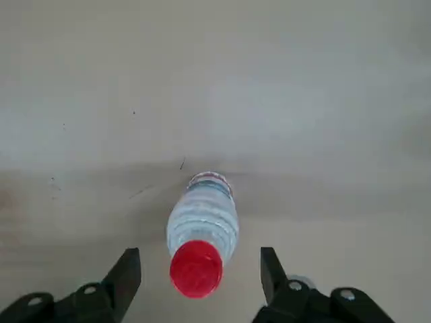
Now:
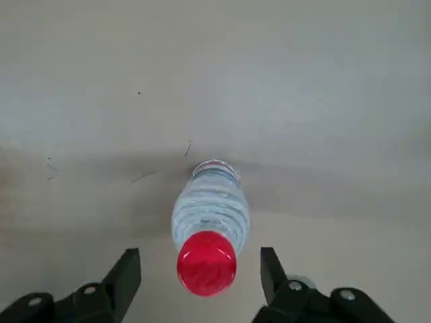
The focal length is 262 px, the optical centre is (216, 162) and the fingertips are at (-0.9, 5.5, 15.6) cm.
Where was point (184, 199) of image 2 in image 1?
[177, 211]
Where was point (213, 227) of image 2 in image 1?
[202, 236]
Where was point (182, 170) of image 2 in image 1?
[178, 182]
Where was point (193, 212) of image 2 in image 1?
[185, 223]
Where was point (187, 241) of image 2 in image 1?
[179, 249]
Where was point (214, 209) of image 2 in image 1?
[204, 220]
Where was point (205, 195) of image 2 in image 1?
[195, 207]
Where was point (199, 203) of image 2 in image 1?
[190, 214]
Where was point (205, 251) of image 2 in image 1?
[194, 258]
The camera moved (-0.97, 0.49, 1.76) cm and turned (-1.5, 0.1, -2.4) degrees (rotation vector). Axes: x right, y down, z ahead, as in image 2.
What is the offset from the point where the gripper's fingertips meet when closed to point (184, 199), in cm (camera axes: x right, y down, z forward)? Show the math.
Match in image 1: (177, 211)
Lens distortion: small
With the camera's turn undone = (177, 211) rotated by (1.5, -0.1, 2.4) degrees = (175, 202)
Shift in x = 175 - 184 = -9 px, too small to triangulate
Estimated depth ≈ 20.0 cm
Right of the camera = (x - centre x) · depth / focal length = (184 - 216) · 20.0 / 262 = -2.4 cm
Down from the camera = (y - centre y) · depth / focal length = (199 - 162) · 20.0 / 262 = 2.8 cm
Offset = (right, down, depth) - fingertips = (-2.4, 2.8, 20.0) - (-0.9, 5.5, 15.6) = (-1.5, -2.7, 4.4) cm
If I closed now, would that point be between the fingertips? no
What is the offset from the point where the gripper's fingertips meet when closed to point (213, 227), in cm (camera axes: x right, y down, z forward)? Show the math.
Match in image 1: (202, 236)
Lens distortion: small
With the camera's turn undone = (202, 236) rotated by (1.5, -0.1, 2.4) degrees = (199, 228)
Shift in x = 199 - 213 = -14 px
Pixels from centre = 199 - 216 = -17 px
Depth = (focal length · move right - pixels from centre · move ahead) / shift = (262 · (-0.97) - (-17) · 1.76) / (-14) = (-254.14 - (-29.92)) / (-14) = -224.22 / (-14) = 16.0 cm
Right of the camera = (x - centre x) · depth / focal length = (213 - 216) · 16.0 / 262 = -0.2 cm
Down from the camera = (y - centre y) · depth / focal length = (227 - 162) · 16.0 / 262 = 4.0 cm
Offset = (right, down, depth) - fingertips = (-0.2, 4.0, 16.0) - (-0.9, 5.5, 15.6) = (0.7, -1.5, 0.4) cm
If I closed now, would that point be between the fingertips? maybe
